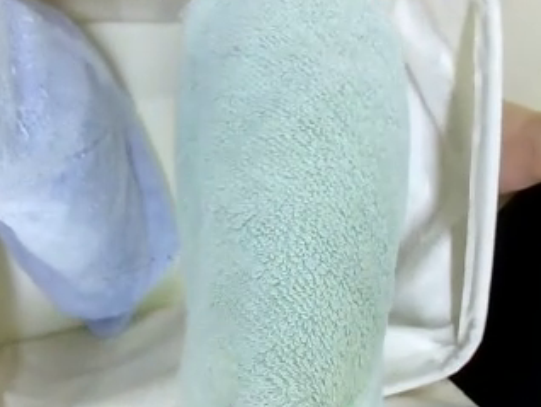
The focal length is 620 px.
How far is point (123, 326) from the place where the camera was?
366mm

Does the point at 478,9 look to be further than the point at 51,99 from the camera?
Yes

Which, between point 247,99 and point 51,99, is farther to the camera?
point 51,99

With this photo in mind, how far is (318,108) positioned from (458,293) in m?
0.202

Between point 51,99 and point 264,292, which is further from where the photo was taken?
point 51,99

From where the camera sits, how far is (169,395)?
294 mm

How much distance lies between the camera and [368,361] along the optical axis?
139mm

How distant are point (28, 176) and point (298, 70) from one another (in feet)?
0.392

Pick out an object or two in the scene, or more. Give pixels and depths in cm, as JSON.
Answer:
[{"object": "grey-teal cone towel", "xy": [290, 186], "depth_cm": 15.0}]

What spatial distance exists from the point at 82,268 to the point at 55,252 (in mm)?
20

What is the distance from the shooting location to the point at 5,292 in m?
0.361

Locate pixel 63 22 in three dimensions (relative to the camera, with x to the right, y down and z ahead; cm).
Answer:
(-9.1, -8.1, 25.7)

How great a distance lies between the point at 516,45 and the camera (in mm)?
1359

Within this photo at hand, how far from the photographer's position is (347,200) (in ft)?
0.496

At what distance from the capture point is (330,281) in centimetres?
14.0

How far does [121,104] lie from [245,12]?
0.463 feet

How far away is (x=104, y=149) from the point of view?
0.863 feet

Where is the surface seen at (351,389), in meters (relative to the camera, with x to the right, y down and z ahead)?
(0.018, 0.041, 0.131)
